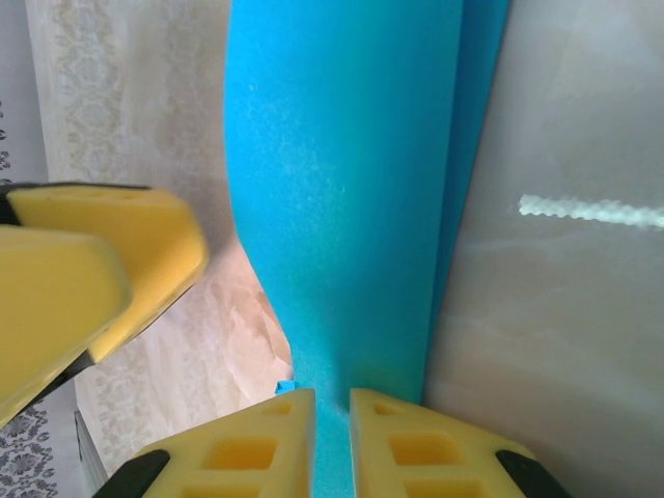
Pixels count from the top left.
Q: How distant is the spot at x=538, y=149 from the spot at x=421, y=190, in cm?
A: 2.0 centimeters
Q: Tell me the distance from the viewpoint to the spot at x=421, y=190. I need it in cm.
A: 7.4 centimeters
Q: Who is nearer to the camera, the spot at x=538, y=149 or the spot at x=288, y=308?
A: the spot at x=538, y=149
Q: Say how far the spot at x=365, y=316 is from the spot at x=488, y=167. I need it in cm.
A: 3.9 centimeters
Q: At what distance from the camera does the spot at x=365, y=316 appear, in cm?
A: 8.7 centimeters
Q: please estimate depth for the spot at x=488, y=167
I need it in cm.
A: 7.0 centimeters
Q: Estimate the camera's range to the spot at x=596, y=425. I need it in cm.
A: 6.2 centimeters
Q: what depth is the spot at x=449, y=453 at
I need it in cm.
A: 6.8 centimeters
